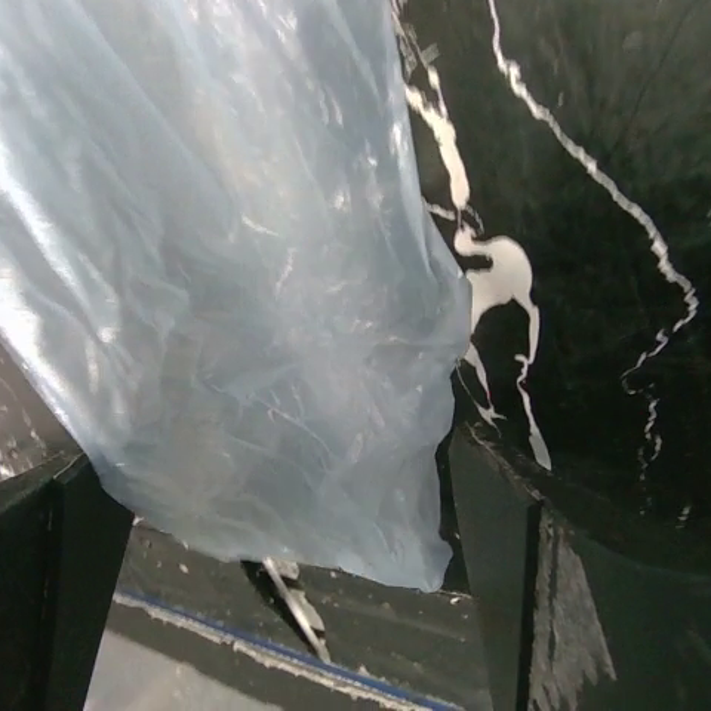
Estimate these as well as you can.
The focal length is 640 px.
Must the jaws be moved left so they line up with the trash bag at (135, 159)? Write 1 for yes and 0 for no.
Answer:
1
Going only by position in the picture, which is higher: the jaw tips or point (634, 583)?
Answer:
the jaw tips
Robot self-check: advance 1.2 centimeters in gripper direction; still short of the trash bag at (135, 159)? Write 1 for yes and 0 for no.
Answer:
1
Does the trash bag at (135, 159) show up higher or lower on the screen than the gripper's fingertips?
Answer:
higher
